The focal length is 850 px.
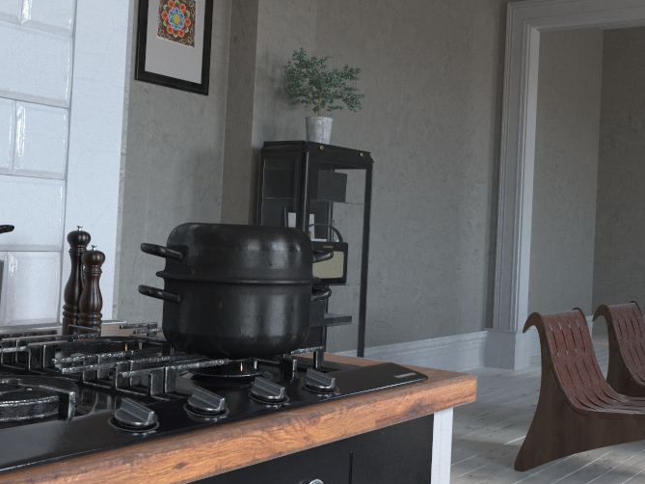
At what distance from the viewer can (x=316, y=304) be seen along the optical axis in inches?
166

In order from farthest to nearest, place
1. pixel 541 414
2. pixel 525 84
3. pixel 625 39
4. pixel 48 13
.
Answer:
pixel 625 39 → pixel 525 84 → pixel 541 414 → pixel 48 13

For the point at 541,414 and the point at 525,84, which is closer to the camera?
the point at 541,414

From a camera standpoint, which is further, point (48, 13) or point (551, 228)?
point (551, 228)

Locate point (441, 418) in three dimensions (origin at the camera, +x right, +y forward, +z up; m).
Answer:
(0.15, 1.08, -0.22)

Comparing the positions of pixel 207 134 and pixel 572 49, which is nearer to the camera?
pixel 207 134

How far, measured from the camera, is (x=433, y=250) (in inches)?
245

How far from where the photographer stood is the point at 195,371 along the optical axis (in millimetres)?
1009

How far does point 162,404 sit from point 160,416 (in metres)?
0.03

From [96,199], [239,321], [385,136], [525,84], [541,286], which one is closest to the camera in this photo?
[239,321]

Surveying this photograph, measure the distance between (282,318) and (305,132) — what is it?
3.85 meters

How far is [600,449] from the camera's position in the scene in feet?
13.8

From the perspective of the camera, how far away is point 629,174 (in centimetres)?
852

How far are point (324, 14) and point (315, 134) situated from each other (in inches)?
45.1

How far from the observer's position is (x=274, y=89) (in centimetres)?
453

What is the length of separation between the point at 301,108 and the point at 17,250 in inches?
134

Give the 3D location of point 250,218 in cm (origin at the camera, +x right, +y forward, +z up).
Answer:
(-37, 444, 12)

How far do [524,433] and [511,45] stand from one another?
350 cm

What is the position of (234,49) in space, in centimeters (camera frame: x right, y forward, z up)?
(-46, 451, 101)

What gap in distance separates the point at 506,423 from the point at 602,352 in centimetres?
362

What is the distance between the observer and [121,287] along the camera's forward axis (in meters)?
4.09

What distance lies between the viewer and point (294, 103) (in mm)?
4494

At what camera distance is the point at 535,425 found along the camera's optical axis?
3.74 meters
